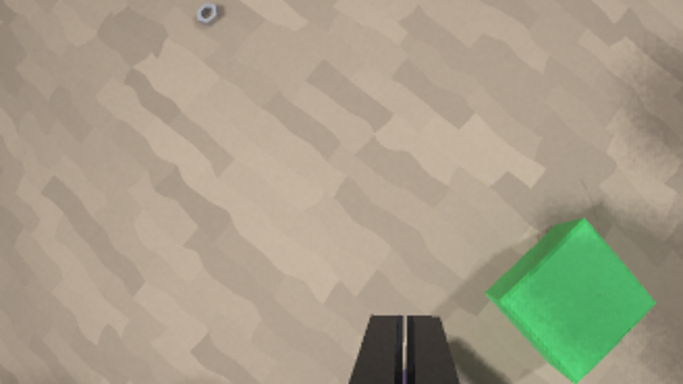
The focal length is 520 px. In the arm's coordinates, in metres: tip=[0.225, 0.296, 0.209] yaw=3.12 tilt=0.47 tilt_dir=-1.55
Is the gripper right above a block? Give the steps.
Block: at (571, 297)
Where the gripper would land: (410, 292)
Gap right in the image ≈ 0.056 m
Gap up in the image ≈ 0.001 m
Image right, in the arm's axes = (cos(yaw), sin(yaw)) = (cos(3.12), sin(3.12)) = (-1.000, 0.022)
Image up, in the arm's axes = (-sin(yaw), cos(yaw)) = (-0.022, -1.000)
Move = gap right * image right + gap up * image up = 0.056 * (-1.000, 0.022) + 0.001 * (-0.022, -1.000) = (-0.056, 0.000) m
New position = tip + move = (0.225, 0.296) + (-0.056, 0.000) = (0.169, 0.296) m
Distance to move = sqrt((-0.056)^2 + 0.000^2) = 0.056 m
Lined up (within 0.02 m)? 0.056 >= 0.02, so no
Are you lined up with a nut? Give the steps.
Nut: at (204, 11)
Where the gripper would land: (410, 292)
Gap right in the image ≈ -0.101 m
Gap up in the image ≈ 0.128 m
Image right, in the arm's axes = (cos(yaw), sin(yaw)) = (cos(3.12), sin(3.12)) = (-1.000, 0.022)
Image up, in the arm's axes = (-sin(yaw), cos(yaw)) = (-0.022, -1.000)
Move = gap right * image right + gap up * image up = -0.101 * (-1.000, 0.022) + 0.128 * (-0.022, -1.000) = (0.098, -0.130) m
New position = tip + move = (0.225, 0.296) + (0.098, -0.130) = (0.323, 0.166) m
Distance to move = sqrt(0.098^2 + (-0.130)^2) = 0.163 m
Lined up (within 0.02 m)? 0.163 >= 0.02, so no
